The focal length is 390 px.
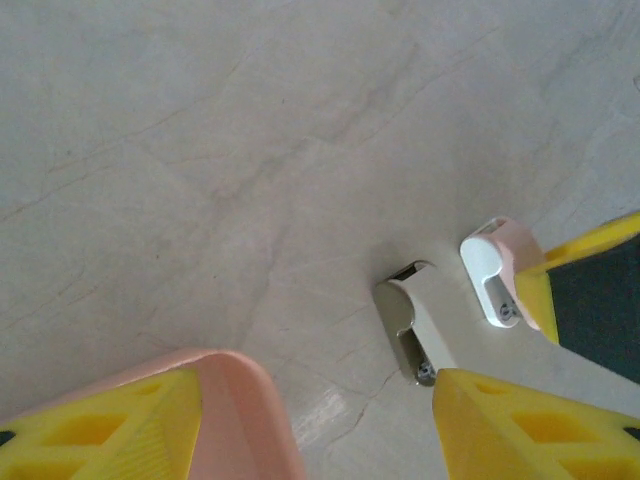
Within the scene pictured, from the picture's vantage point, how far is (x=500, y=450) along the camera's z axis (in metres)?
0.062

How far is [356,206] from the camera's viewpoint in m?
0.200

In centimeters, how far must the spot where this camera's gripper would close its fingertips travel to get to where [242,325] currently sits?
8.2

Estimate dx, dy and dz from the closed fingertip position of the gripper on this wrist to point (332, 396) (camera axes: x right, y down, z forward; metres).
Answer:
(0.008, 0.039, 0.094)

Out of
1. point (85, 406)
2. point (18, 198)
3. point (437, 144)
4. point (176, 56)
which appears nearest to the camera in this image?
point (85, 406)

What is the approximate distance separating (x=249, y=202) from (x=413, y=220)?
0.309 ft

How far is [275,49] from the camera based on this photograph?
0.607 feet

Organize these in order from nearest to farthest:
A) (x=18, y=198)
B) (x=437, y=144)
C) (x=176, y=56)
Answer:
(x=18, y=198) < (x=176, y=56) < (x=437, y=144)

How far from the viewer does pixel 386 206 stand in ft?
0.687

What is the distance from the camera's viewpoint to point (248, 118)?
0.176m

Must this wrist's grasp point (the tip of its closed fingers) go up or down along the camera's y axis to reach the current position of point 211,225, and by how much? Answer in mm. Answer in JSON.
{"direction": "up", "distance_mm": 42}

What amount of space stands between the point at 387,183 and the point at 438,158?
0.042 metres

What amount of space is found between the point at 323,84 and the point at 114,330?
146mm

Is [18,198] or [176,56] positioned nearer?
[18,198]

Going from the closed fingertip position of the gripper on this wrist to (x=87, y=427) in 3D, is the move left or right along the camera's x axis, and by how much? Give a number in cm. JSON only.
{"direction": "left", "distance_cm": 4.2}

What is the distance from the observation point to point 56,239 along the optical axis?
140mm

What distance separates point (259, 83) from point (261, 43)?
0.064ft

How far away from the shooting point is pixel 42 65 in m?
0.141

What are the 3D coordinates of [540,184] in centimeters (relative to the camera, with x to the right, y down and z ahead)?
(15.9, -4.0, 27.4)

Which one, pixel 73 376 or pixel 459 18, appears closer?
pixel 73 376

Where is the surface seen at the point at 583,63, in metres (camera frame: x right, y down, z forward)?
(0.215, -0.142, 0.311)

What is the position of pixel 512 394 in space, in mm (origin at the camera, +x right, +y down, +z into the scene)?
(38, 29, 74)

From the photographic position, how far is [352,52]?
8.10 inches

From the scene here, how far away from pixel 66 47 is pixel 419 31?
0.602ft

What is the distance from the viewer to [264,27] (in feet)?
0.601

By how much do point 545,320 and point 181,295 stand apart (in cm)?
16.1

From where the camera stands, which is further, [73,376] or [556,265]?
[556,265]
